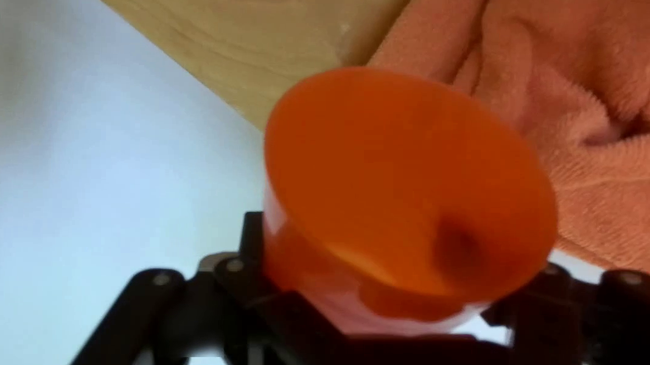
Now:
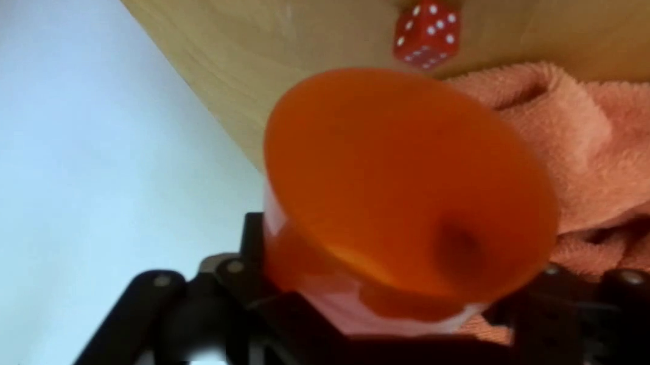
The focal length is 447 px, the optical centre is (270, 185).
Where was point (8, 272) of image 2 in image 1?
hidden
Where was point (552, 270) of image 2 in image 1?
on the gripper
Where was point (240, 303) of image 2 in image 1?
on the gripper
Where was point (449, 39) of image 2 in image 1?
out of view
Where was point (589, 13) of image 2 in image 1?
out of view
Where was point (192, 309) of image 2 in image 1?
on the gripper
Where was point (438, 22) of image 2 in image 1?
out of view
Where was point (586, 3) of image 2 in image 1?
out of view
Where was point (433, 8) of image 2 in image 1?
out of view
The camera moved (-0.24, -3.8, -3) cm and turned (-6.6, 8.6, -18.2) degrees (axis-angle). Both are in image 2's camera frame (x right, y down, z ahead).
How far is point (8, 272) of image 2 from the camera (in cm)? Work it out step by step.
In image 1: hidden, so can't triangulate
Depth ≈ 51.0 cm
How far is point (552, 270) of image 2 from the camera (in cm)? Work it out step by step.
In image 1: it moves with the camera, so can't triangulate
Depth ≈ 12.2 cm
